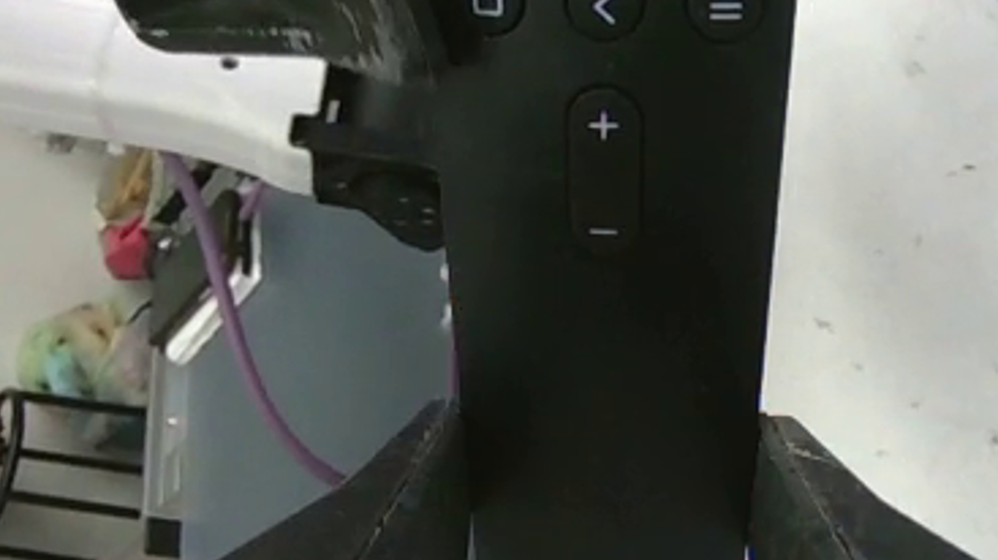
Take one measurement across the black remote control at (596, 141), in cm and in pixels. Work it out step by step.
True size ≈ 3.7 cm
Edges: (439, 141), (781, 141)
Size in pixels = 781 - 439 = 342 px
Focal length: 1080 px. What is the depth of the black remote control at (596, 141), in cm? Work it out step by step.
Depth = focal length * true size / size in pixels = 1080 * 3.7 / 342 = 11.7 cm
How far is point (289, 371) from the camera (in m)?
0.750
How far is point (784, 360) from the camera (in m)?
0.423
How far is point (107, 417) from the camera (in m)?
3.019
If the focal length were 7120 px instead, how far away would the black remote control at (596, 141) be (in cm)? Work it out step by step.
Depth = focal length * true size / size in pixels = 7120 * 3.7 / 342 = 77.0 cm
